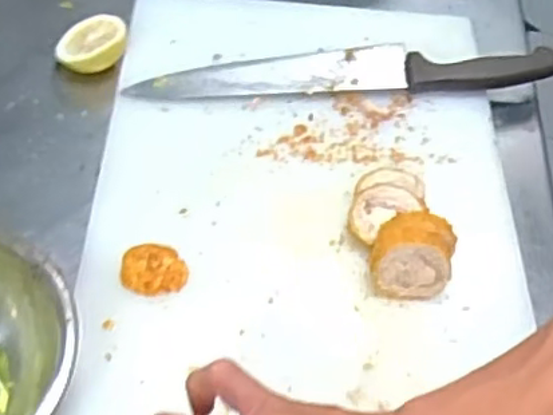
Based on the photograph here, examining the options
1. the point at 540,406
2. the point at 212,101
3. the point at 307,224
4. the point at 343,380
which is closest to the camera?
the point at 540,406

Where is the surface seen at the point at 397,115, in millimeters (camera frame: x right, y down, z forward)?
(99, -75, 635)

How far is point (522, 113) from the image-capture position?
0.687 metres

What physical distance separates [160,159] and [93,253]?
93 mm

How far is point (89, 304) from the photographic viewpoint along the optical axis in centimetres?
50.5

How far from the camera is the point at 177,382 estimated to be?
0.478 m

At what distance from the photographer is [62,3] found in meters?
0.721

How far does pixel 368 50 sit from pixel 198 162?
0.639 ft

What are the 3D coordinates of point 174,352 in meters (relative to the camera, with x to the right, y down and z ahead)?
(-0.063, 0.091, 0.488)

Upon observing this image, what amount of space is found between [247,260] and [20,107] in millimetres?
238

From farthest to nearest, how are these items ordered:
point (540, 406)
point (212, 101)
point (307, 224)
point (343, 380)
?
1. point (212, 101)
2. point (307, 224)
3. point (343, 380)
4. point (540, 406)

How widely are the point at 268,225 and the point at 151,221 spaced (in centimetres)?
8.2

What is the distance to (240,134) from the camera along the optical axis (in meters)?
0.613

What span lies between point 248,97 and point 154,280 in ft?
0.627

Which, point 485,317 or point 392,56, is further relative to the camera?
point 392,56

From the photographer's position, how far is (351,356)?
495 millimetres

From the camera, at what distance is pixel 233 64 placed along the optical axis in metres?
0.654

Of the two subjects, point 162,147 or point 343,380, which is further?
point 162,147

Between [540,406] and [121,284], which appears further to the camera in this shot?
[121,284]

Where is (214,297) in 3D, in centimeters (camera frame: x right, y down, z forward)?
(-4.1, 6.0, 51.5)

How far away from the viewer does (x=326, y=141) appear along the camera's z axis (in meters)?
0.613

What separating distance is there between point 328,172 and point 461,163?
109 mm

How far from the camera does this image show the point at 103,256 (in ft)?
1.742
